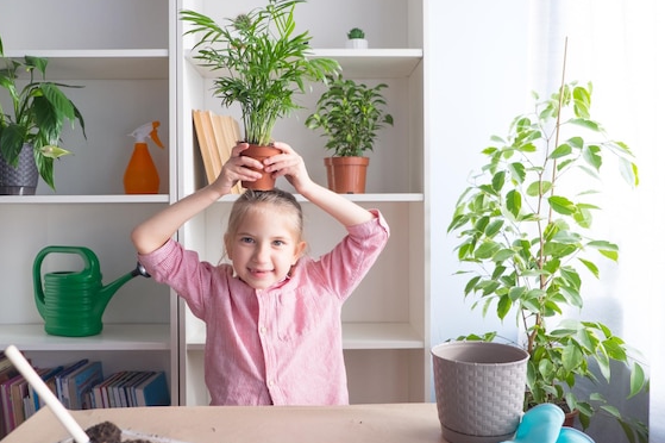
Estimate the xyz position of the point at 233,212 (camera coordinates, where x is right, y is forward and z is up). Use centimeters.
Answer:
(-25, 157, 2)

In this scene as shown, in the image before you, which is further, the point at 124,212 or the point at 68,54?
the point at 124,212

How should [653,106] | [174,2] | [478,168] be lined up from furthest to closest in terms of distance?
[478,168]
[174,2]
[653,106]

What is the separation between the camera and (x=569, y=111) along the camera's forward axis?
1.97 metres

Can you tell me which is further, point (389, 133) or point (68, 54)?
point (389, 133)

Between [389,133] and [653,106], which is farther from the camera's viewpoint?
[389,133]

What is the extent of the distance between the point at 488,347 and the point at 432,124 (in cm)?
138

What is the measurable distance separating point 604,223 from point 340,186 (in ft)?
2.62

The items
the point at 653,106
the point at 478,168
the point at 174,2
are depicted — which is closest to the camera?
the point at 653,106

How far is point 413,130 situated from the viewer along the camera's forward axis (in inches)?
83.3

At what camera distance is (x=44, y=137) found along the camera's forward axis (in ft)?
6.06

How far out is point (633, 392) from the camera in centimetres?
156

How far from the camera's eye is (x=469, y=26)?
224cm

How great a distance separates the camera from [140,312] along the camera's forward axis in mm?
2279

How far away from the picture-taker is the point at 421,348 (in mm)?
1921

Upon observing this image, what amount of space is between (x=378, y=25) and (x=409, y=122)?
37cm

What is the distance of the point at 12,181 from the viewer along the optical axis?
1.92 metres

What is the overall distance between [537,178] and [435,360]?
1.39 m

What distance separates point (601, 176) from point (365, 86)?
0.80 metres

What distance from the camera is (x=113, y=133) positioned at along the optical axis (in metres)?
2.26

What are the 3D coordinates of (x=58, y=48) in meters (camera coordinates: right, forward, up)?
(-0.99, 2.23, 0.63)

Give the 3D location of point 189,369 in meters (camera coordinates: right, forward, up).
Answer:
(-0.45, 1.95, -0.47)

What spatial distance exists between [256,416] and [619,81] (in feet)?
4.53
